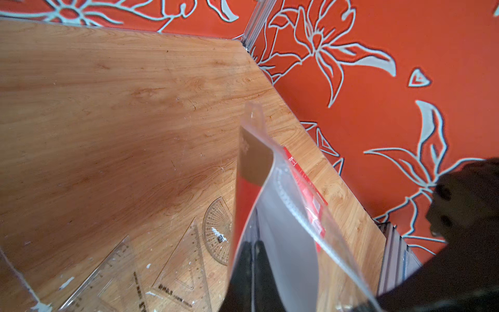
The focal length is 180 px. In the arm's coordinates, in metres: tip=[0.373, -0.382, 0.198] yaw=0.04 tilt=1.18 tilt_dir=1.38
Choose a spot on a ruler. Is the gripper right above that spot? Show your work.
Ruler: pixel (111, 290)
Where the gripper would land: (183, 274)
Gap right in the picture ≈ -0.069 m
Gap up in the picture ≈ -0.016 m
Picture right, in the arm's axes = (cos(yaw), sin(yaw)) = (cos(0.04), sin(0.04)) = (0.999, 0.040)
Picture up, in the arm's axes = (-sin(yaw), cos(yaw)) = (-0.040, 0.999)
Move = gap right × picture right + gap up × picture up = -0.069 × (0.999, 0.040) + (-0.016) × (-0.040, 0.999) = (-0.068, -0.019) m
New position = tip + move = (0.373, -0.382) + (-0.068, -0.019) = (0.305, -0.401) m
Length of the move = √((-0.068)² + (-0.019)²) = 0.071 m
Lined up (within 0.02 m)? 0.071 ≥ 0.02, so no
